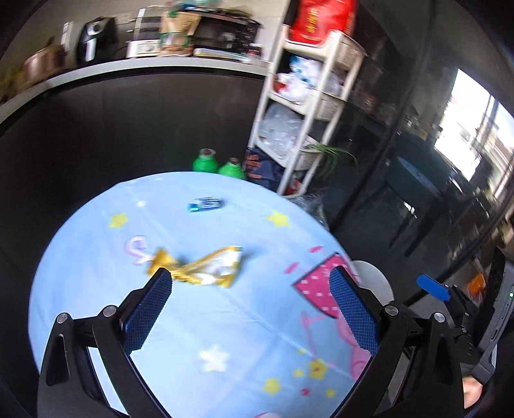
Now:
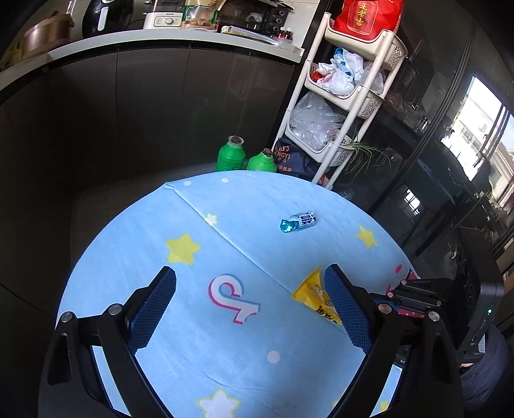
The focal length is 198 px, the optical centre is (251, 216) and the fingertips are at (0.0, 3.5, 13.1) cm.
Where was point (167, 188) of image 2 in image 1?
[118, 186]
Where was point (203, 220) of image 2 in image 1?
[135, 204]
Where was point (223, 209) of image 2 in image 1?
[151, 197]
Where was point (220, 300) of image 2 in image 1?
[131, 250]
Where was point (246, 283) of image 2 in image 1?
[150, 241]
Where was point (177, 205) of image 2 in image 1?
[121, 196]
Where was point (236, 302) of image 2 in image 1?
[141, 252]
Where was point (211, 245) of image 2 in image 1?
[135, 218]
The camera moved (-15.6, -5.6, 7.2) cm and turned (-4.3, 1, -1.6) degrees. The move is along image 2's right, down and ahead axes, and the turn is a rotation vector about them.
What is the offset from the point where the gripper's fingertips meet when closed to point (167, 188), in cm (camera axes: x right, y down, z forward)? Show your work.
Match in image 1: (118, 186)
Lens distortion: too large to triangulate
Depth by eye ≈ 25.3 cm
Right of the camera ≈ -11.6 cm
Down from the camera ≈ -3.8 cm
From the fingertips = (right, down, depth) - fingertips = (-11.6, -3.8, 25.3) - (0.0, 3.5, 13.1) = (-11.6, -7.3, 12.2) cm
If I closed now, would that point be between the fingertips? no
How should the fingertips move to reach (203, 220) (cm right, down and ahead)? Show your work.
Match in image 1: (135, 204)
Lens distortion: too large to triangulate
Depth by eye ≈ 23.8 cm
Right of the camera = (x - centre x) · depth / focal length = (203 - 251) · 23.8 / 198 = -5.8 cm
Down from the camera = (y - centre y) · depth / focal length = (220 - 216) · 23.8 / 198 = 0.5 cm
From the fingertips = (right, down, depth) - fingertips = (-5.8, 0.5, 23.8) - (0.0, 3.5, 13.1) = (-5.8, -3.0, 10.7) cm
If I closed now, would that point be between the fingertips? no
